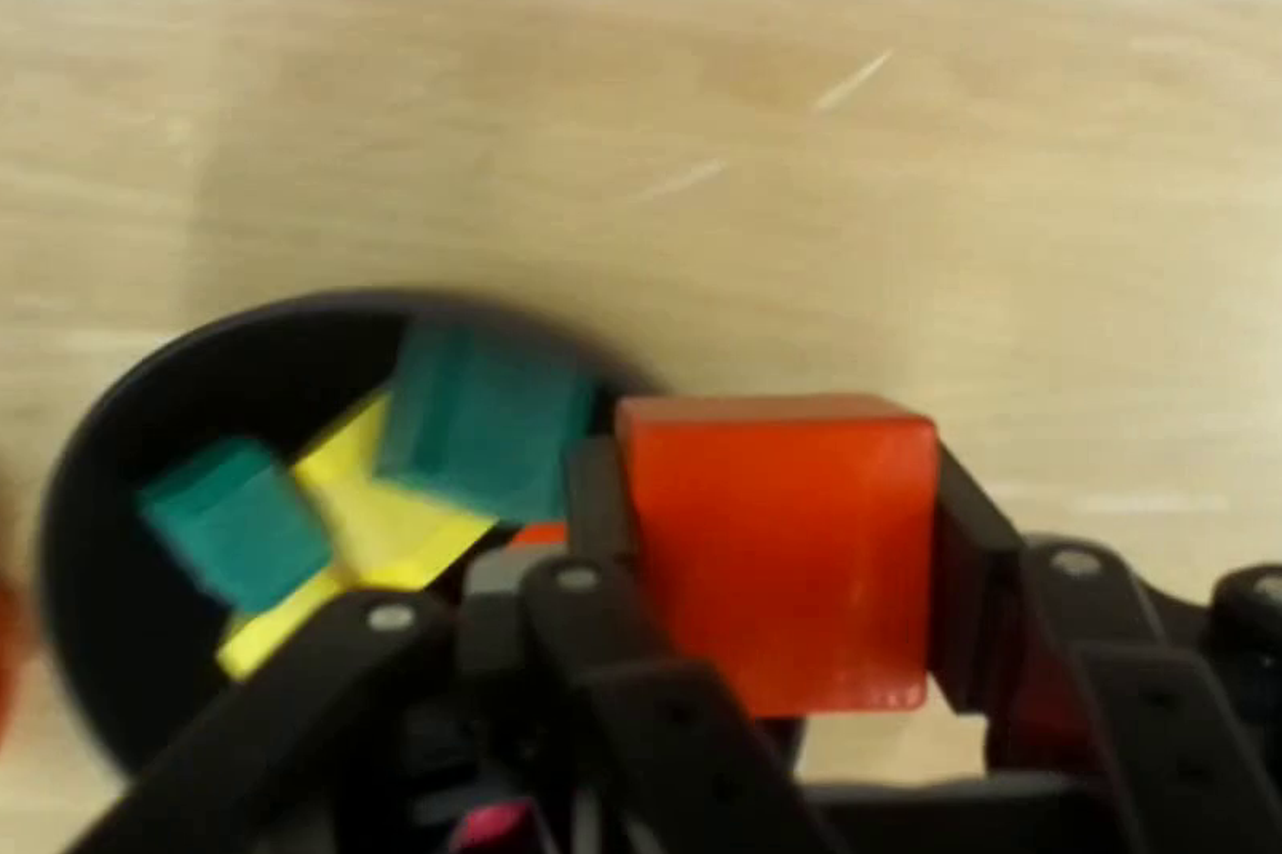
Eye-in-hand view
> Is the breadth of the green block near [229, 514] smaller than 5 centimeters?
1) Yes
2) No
1
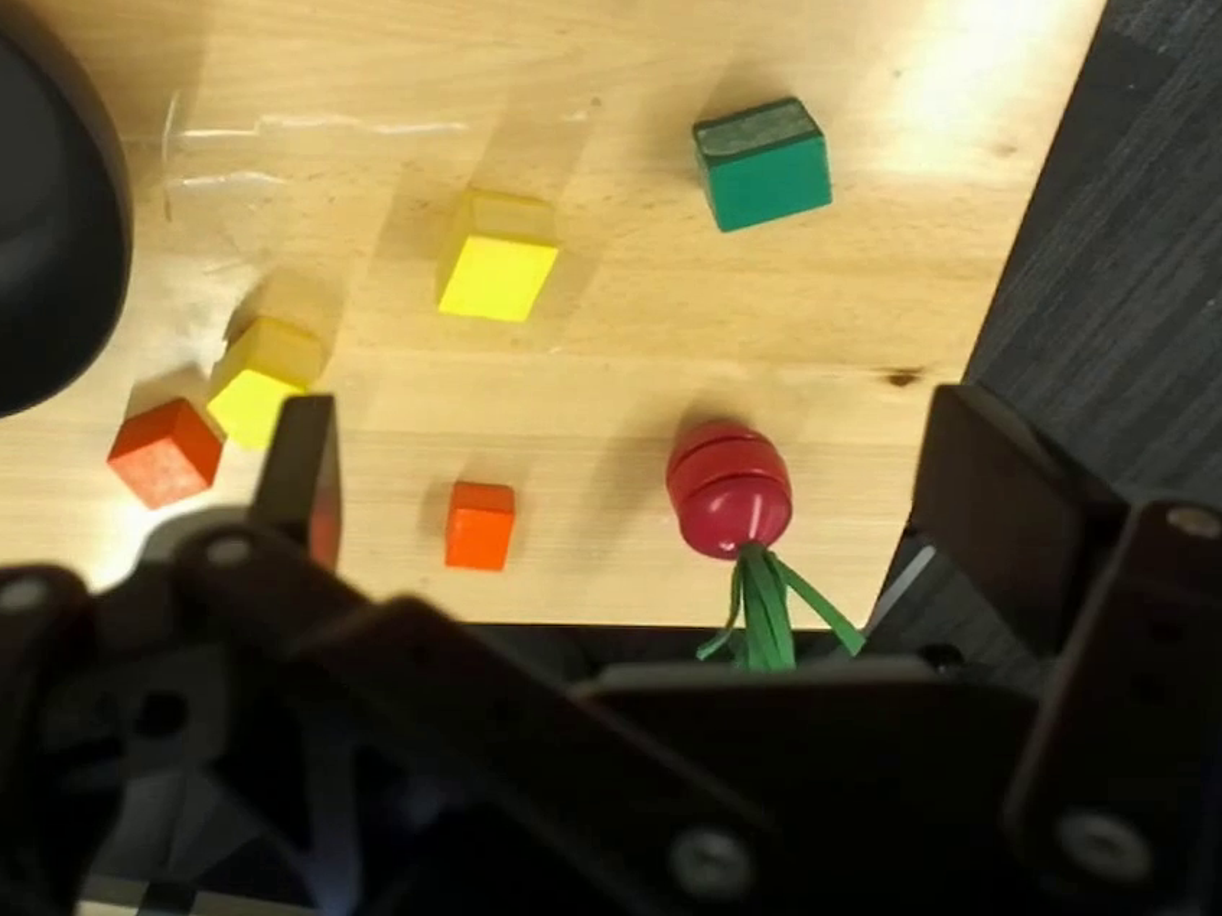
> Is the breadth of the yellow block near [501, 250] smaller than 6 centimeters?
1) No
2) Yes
2
